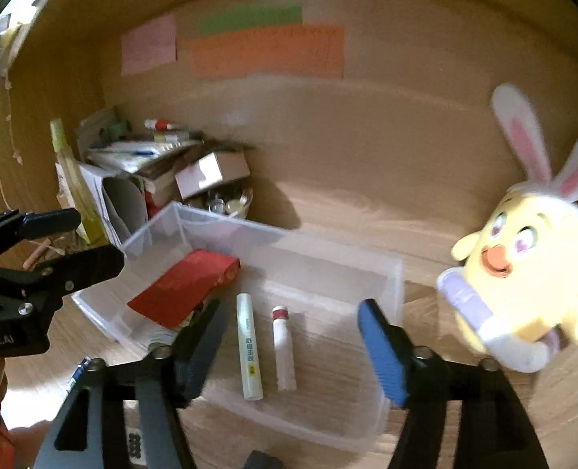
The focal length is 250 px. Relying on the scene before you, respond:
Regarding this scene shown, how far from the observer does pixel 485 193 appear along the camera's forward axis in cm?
22.6

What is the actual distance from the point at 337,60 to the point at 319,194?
0.569ft

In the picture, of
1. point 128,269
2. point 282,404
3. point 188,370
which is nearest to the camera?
point 188,370

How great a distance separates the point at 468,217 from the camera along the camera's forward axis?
252mm

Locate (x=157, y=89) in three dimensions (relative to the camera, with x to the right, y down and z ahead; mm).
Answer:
(-213, -236, 307)

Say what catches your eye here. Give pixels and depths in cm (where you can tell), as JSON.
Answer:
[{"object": "red box", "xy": [183, 285], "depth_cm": 21.4}, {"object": "red cap", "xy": [280, 313], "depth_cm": 22.5}, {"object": "clear plastic bin", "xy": [391, 297]}, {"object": "pale green tube", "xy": [249, 356], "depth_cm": 19.1}]

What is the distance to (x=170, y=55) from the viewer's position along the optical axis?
0.264 m

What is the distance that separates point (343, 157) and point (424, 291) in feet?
0.632

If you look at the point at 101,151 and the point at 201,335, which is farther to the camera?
the point at 101,151

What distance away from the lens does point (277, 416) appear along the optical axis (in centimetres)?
16.1

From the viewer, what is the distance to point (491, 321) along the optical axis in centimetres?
13.8

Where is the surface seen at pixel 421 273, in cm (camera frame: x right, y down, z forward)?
(17.5, 5.0, 29.0)

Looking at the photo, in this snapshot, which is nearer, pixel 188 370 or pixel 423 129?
pixel 188 370

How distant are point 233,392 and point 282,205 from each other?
0.826ft

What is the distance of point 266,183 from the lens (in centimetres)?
34.2

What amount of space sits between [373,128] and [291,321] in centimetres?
22.7

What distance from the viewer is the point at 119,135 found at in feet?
1.091

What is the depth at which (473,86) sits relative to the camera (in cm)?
16.8
